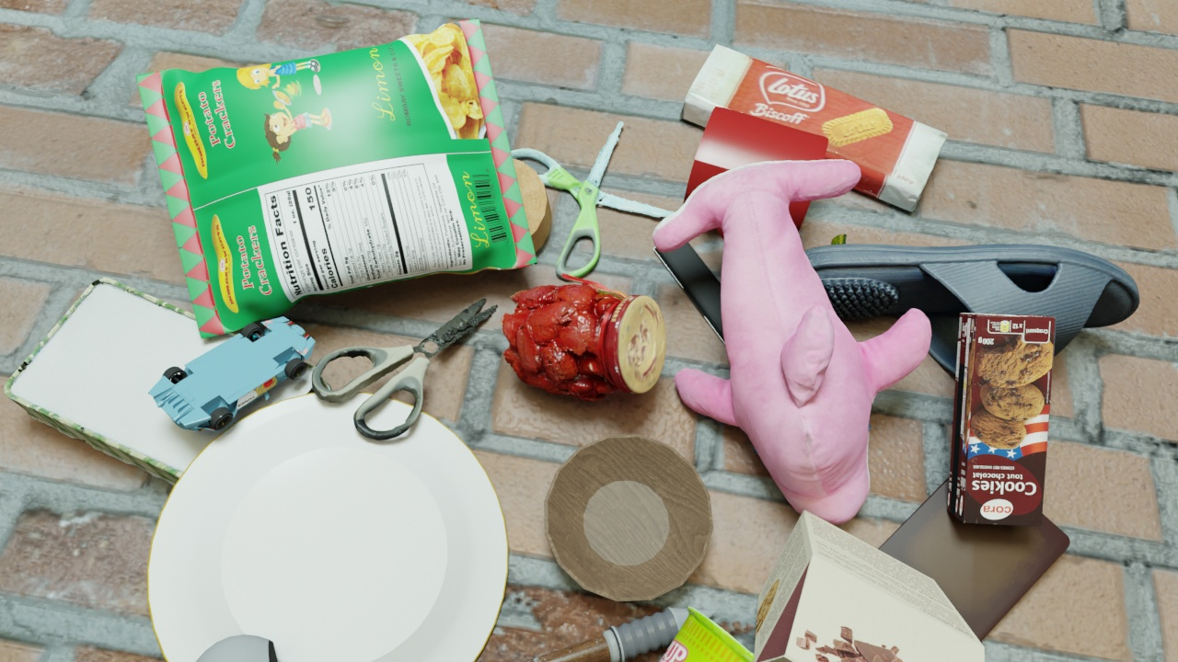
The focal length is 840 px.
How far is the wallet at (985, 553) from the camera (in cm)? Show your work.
Edges: (926, 500), (1028, 591)
Actual size ≈ 9.7 cm
Apparent size = √((1028 − 926)² + (591 − 500)²) = 137 px
Depth = focal length × actual size ÷ apparent size = 840 × 9.7 ÷ 137 = 59.5 cm
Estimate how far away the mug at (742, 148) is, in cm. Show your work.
Edges: (690, 169), (809, 203)
Actual size ≈ 10.1 cm
Apparent size = √((809 − 690)² + (203 − 169)²) = 124 px
Depth = focal length × actual size ÷ apparent size = 840 × 10.1 ÷ 124 = 68.4 cm
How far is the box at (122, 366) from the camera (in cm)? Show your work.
Edges: (37, 347), (215, 436)
Actual size ≈ 14.7 cm
Apparent size = √((215 − 37)² + (436 − 347)²) = 199 px
Depth = focal length × actual size ÷ apparent size = 840 × 14.7 ÷ 199 = 62.1 cm
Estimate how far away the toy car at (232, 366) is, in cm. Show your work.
Edges: (169, 416), (299, 325)
Actual size ≈ 11.0 cm
Apparent size = √((299 − 169)² + (416 − 325)²) = 159 px
Depth = focal length × actual size ÷ apparent size = 840 × 11.0 ÷ 159 = 58.1 cm
